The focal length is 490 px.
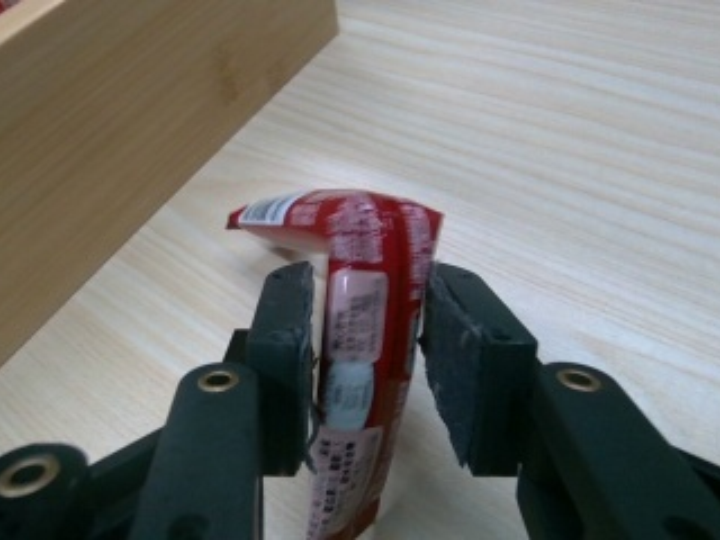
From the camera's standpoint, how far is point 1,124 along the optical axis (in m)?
0.119

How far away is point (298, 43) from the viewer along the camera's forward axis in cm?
20.7

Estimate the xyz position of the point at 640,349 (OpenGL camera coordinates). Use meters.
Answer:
(0.073, -0.021, -0.133)

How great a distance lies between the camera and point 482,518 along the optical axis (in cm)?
11.4

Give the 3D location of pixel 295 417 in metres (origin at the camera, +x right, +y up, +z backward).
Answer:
(-0.010, -0.022, -0.072)

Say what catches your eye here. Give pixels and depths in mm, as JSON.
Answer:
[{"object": "red sachet", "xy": [361, 316], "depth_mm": 80}]

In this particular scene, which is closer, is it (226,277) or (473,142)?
(226,277)

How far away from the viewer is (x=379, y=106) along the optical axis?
19.8cm

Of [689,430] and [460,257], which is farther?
[460,257]

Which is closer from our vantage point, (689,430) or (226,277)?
(689,430)

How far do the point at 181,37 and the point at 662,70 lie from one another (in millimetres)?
178

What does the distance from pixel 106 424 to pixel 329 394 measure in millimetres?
90

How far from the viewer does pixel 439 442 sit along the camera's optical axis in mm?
124

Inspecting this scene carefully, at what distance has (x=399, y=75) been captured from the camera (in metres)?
0.208

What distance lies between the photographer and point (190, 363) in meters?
0.143

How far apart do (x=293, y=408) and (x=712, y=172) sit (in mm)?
162

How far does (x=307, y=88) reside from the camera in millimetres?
209

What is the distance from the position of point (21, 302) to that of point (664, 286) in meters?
0.190
